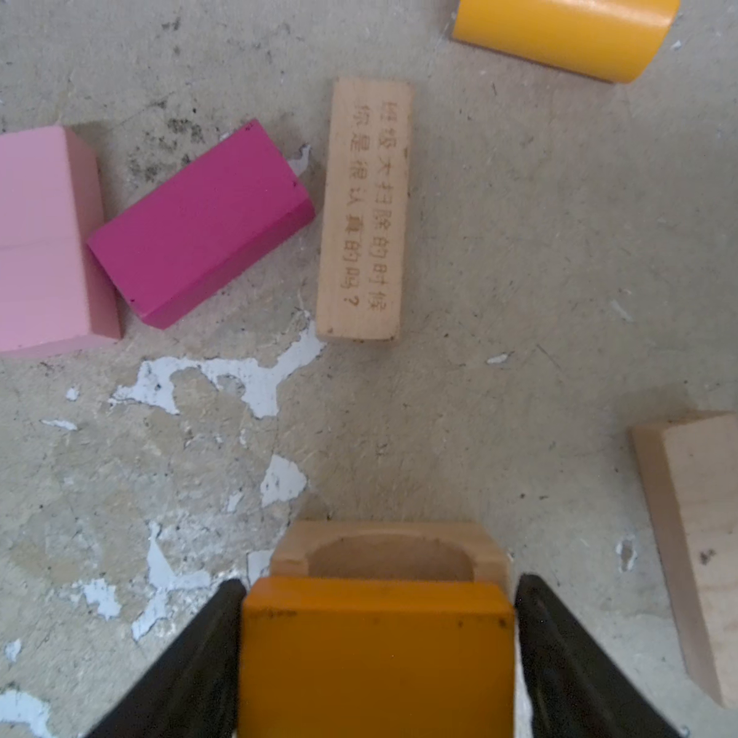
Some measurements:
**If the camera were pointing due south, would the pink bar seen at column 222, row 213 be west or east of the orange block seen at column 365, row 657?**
east

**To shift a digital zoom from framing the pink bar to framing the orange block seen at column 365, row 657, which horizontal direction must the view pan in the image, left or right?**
right

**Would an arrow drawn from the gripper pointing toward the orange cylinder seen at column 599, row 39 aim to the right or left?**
right

